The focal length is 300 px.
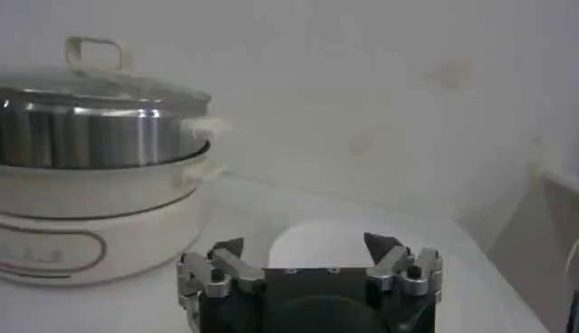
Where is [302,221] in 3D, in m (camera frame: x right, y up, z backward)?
(0.022, -0.099, -0.581)

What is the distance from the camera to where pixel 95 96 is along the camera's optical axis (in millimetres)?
285

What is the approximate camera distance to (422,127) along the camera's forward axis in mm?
650

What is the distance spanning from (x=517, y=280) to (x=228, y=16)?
3.019 ft

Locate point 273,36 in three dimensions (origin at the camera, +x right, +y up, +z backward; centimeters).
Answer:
(-4.0, 30.2, -66.2)

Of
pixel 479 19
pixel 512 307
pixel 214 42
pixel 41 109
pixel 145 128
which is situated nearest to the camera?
pixel 41 109

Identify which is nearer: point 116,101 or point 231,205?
point 116,101

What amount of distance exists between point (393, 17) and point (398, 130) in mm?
236

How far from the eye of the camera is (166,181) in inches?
14.07

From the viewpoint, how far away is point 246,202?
634 mm

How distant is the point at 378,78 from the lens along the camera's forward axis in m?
0.641

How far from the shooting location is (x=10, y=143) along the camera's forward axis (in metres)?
0.270

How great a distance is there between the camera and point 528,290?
2.272 feet

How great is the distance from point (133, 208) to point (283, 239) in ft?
0.730

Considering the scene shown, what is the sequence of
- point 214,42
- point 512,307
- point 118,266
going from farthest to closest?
point 214,42, point 512,307, point 118,266

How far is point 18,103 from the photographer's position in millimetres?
262

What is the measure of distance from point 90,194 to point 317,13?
1.824ft

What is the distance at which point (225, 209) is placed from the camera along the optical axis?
1.938 ft

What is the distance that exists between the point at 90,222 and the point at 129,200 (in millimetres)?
46

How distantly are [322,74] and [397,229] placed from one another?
0.370 m

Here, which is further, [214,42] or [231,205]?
[214,42]

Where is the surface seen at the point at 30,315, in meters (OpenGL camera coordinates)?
(-0.275, -0.152, -0.308)

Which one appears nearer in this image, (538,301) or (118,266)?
(118,266)
